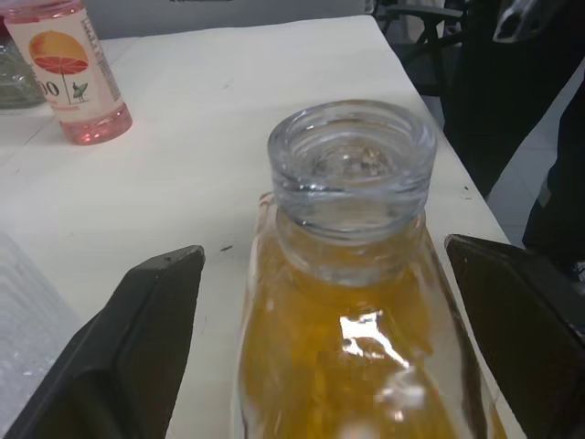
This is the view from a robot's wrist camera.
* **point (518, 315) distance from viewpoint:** 7 centimetres
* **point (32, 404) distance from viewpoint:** 5 centimetres
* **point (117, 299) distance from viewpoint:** 7 centimetres
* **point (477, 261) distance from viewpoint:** 8 centimetres
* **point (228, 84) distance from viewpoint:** 42 centimetres
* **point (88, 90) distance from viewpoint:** 31 centimetres
